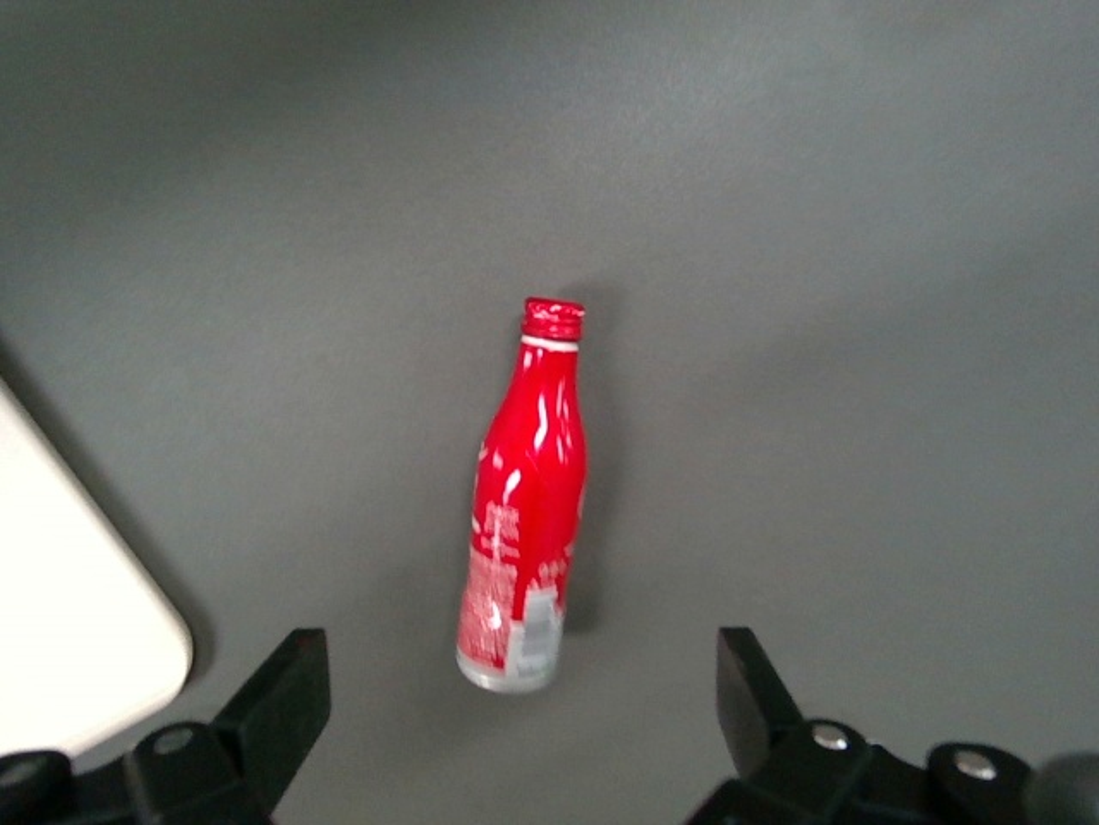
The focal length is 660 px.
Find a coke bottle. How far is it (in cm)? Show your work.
Position in the image: (522, 516)
Edges: (504, 691), (553, 299)
Size in the image = sqrt((553 - 504)**2 + (691 - 299)**2) = 395 px
Real size ~ 18.3 cm
Depth = focal length * real size / size in the image = 660 * 18.3 / 395 = 30.6 cm
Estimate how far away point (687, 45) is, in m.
0.30
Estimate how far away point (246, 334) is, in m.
0.33
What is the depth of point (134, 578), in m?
0.34
